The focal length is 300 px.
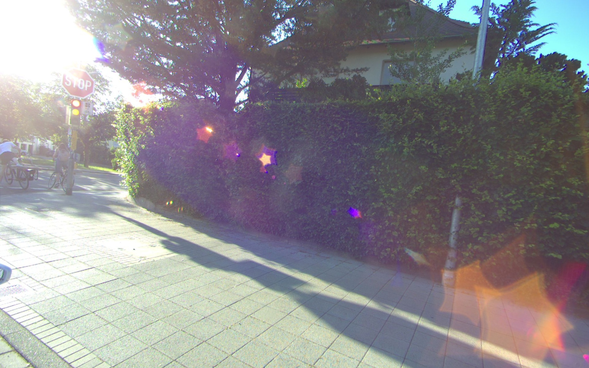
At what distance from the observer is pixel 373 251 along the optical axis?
5463 mm

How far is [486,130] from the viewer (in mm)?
4491

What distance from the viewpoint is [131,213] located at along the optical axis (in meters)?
8.00

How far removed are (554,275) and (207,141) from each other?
6.90 m

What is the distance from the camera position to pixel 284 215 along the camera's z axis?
6.43 m

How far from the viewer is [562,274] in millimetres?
4452

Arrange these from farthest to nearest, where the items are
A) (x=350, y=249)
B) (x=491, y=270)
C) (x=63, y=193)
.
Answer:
(x=63, y=193), (x=350, y=249), (x=491, y=270)

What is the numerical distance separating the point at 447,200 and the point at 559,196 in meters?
1.36

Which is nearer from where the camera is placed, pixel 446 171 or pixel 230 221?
pixel 446 171

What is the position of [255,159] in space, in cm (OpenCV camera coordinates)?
(-86, -67, 646)

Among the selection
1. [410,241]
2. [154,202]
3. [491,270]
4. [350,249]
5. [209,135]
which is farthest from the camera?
[154,202]

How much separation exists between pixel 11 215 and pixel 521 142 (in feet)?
31.5

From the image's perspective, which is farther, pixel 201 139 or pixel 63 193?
pixel 63 193

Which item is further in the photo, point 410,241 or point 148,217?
point 148,217

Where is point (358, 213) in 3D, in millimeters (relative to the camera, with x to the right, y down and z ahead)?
(1153, 373, 5561)

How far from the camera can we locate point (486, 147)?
442 centimetres

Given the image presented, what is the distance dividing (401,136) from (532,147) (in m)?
1.76

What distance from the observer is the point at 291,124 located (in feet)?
20.5

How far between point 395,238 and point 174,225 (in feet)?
15.9

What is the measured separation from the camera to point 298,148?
6012 mm

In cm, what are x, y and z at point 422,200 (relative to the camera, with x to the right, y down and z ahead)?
(210, 12, 502)

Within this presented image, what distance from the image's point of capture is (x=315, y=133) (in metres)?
5.88

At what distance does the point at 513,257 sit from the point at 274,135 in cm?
455
